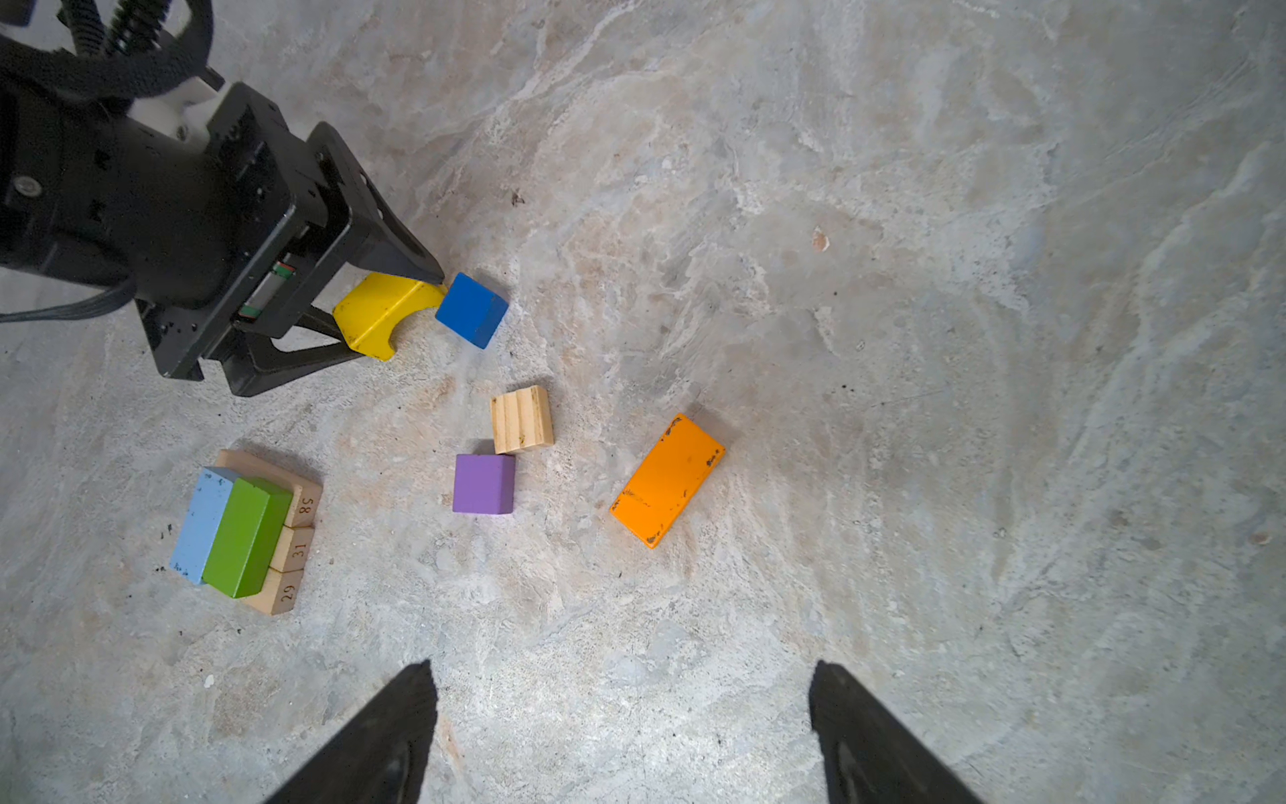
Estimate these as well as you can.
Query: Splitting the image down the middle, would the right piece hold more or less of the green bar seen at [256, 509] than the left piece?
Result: less
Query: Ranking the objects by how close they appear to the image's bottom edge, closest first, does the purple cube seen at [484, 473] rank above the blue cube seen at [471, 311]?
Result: yes
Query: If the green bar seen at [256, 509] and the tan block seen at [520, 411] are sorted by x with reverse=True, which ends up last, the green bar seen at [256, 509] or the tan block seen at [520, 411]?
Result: the green bar
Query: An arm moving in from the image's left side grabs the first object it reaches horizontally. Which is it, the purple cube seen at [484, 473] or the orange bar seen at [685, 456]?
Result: the purple cube
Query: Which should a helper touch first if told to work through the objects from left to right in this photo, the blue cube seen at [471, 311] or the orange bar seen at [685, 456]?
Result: the blue cube
